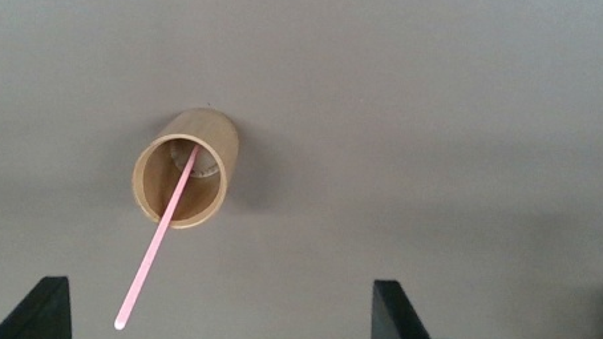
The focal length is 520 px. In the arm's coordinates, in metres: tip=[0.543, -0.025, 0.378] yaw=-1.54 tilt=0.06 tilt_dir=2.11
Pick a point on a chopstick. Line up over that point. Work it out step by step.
Chopstick: at (153, 249)
Going straight down, the gripper lands at: (265, 109)
Gap right in the picture: about -0.082 m
Gap up in the picture: about -0.084 m
Picture right, in the arm's axes = (cos(yaw), sin(yaw)) = (cos(-1.54), sin(-1.54)) = (0.031, -1.000)
Picture up, in the arm's axes = (-sin(yaw), cos(yaw)) = (1.000, 0.031)
Move = gap right * picture right + gap up * picture up = -0.082 * (0.031, -1.000) + (-0.084) * (1.000, 0.031) = (-0.087, 0.079) m
Target = tip + move = (0.543, -0.025) + (-0.087, 0.079) = (0.456, 0.054) m
Distance to move = sqrt((-0.087)^2 + 0.079^2) = 0.118 m
Lined up before moving (within 0.02 m)? 0.118 >= 0.02, so no
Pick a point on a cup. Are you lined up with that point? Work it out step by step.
Cup: at (211, 132)
Going straight down, the gripper lands at: (265, 109)
Gap right in the picture: about -0.045 m
Gap up in the picture: about -0.008 m
Picture right, in the arm's axes = (cos(yaw), sin(yaw)) = (cos(-1.54), sin(-1.54)) = (0.031, -1.000)
Picture up, in the arm's axes = (-sin(yaw), cos(yaw)) = (1.000, 0.031)
Move = gap right * picture right + gap up * picture up = -0.045 * (0.031, -1.000) + (-0.008) * (1.000, 0.031) = (-0.009, 0.045) m
Target = tip + move = (0.543, -0.025) + (-0.009, 0.045) = (0.534, 0.020) m
Distance to move = sqrt((-0.009)^2 + 0.045^2) = 0.046 m
Lined up (within 0.02 m)? 0.046 >= 0.02, so no
